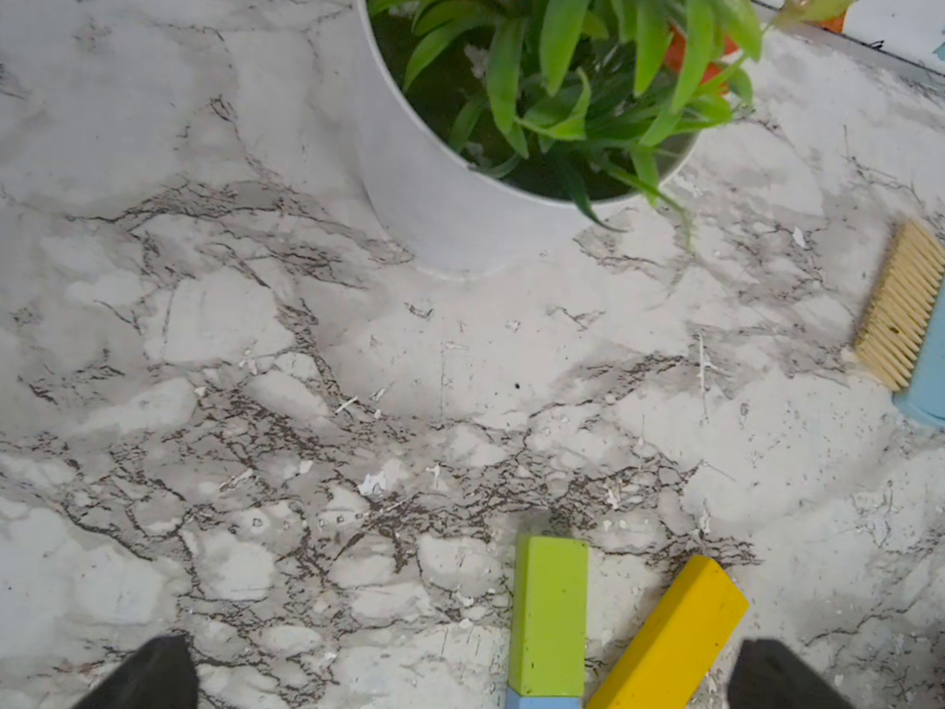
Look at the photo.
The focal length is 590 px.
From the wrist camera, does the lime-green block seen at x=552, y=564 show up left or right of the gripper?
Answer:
Looks like right.
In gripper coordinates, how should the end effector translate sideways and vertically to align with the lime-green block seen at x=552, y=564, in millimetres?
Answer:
It's 42 mm to the right and 119 mm down in the gripper's frame.
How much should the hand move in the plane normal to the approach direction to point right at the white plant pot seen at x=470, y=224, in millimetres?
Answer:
To center the white plant pot seen at x=470, y=224 on the tool axis, the gripper moves 4 mm to the right and 24 mm up.
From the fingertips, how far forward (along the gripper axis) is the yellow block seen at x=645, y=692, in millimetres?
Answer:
104 mm.
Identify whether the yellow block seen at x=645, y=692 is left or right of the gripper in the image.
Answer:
My answer: right.
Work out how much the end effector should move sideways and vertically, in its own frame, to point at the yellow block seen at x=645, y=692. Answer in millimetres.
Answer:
The alignment correction needed for the yellow block seen at x=645, y=692 in gripper coordinates is 84 mm to the right and 167 mm down.
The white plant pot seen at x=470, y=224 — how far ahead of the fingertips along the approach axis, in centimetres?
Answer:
Roughly 13.9 cm.
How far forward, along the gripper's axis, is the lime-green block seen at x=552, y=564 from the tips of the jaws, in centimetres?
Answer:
12.8 cm.
